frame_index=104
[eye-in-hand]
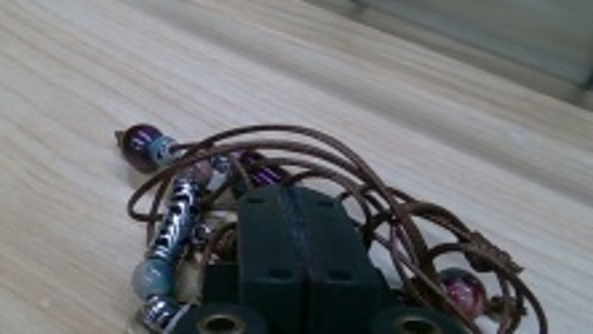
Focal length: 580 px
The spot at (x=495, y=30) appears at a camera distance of 6.2 in.
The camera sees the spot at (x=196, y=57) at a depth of 5.9 in.
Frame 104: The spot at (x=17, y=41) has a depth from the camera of 6.0 in.
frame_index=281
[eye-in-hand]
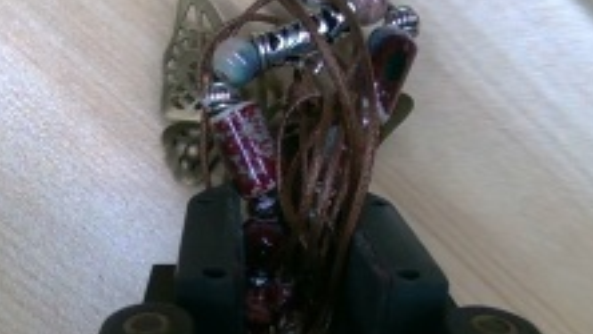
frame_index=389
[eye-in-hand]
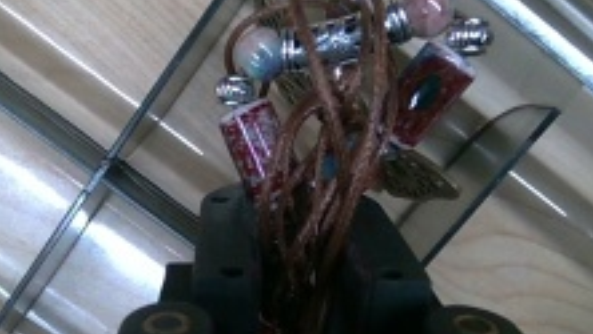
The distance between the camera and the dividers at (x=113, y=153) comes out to 5.1 in.
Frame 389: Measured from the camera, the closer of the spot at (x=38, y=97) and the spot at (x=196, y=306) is the spot at (x=196, y=306).
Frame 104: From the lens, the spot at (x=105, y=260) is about 4.6 in away.
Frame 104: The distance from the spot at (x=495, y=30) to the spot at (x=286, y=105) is 2.3 in.
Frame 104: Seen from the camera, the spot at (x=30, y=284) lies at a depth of 4.4 in.
